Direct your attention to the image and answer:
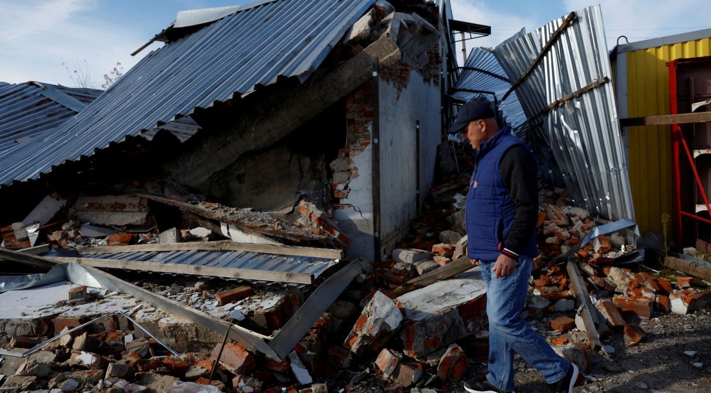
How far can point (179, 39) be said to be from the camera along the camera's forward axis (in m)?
8.58

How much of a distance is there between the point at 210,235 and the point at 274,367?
7.00 feet

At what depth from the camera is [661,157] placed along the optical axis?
19.9 ft

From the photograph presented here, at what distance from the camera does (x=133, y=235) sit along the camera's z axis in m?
5.16

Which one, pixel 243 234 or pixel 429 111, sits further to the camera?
pixel 429 111

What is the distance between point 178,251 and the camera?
15.0 feet

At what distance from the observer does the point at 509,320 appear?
2.66 metres

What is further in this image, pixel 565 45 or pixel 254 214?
pixel 565 45

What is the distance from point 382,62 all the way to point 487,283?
308 cm

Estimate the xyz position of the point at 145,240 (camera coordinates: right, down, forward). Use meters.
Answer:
(-2.41, 0.50, 5.12)

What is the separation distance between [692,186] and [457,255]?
11.3 feet

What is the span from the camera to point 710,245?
562cm

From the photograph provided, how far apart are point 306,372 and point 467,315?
1.41 m

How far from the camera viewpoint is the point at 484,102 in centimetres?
285

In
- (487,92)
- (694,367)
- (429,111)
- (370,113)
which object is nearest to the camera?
(694,367)

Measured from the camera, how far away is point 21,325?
3.49 metres

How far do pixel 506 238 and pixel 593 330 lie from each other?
75.0 inches

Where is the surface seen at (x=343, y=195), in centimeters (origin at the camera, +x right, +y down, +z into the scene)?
(-15, -1, 545)

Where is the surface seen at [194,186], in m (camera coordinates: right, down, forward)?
(-1.97, -0.12, 5.46)

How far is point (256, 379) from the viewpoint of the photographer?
3059 mm

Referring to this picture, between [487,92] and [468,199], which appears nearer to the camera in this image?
[468,199]

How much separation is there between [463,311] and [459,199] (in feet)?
11.9

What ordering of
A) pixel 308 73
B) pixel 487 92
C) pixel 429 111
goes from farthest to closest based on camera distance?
pixel 487 92 > pixel 429 111 > pixel 308 73
